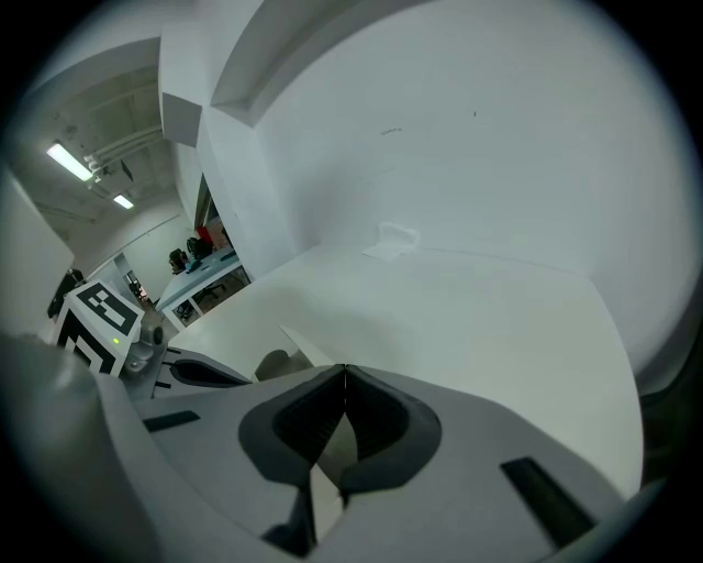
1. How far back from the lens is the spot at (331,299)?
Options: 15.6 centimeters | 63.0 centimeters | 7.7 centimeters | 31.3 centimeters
31.3 centimeters
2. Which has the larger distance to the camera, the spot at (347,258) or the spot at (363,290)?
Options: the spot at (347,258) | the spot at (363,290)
the spot at (347,258)
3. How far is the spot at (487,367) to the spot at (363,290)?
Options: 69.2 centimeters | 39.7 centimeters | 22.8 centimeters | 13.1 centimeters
22.8 centimeters
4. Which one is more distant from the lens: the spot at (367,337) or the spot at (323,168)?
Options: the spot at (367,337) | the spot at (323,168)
the spot at (323,168)
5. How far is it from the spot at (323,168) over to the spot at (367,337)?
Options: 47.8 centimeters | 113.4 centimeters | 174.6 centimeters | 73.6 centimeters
47.8 centimeters
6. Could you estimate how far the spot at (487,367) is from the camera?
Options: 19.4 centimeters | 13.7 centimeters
13.7 centimeters
